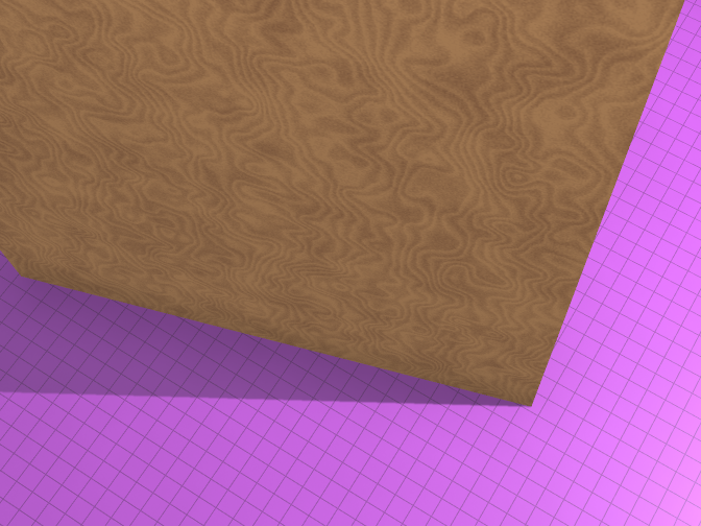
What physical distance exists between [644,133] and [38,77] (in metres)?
0.367

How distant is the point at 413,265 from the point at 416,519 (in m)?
0.158

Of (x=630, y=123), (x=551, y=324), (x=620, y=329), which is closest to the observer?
(x=630, y=123)

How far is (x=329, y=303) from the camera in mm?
498

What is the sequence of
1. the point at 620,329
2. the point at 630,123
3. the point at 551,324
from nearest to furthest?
the point at 630,123, the point at 551,324, the point at 620,329

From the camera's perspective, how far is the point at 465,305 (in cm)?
45.4

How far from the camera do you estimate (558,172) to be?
33.7 cm

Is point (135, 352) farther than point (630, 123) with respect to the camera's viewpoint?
Yes

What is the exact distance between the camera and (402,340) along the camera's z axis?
516mm

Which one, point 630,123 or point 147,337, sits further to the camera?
point 147,337

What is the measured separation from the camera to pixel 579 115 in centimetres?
30.6

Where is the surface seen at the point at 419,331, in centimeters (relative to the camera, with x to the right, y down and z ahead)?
(3.2, 3.2, 49.8)

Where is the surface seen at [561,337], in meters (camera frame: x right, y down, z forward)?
(0.113, 0.040, 0.565)

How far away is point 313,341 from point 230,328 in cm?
4.9

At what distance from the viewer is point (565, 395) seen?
1.810 feet

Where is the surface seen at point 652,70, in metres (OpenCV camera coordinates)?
(0.080, -0.051, 0.278)

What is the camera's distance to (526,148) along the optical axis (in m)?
0.330

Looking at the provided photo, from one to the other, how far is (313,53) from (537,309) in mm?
170

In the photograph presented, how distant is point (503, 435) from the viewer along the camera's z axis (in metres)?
0.544

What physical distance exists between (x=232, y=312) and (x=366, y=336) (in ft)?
0.242

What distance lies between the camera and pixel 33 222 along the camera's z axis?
51.3 centimetres

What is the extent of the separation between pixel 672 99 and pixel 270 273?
0.932 ft
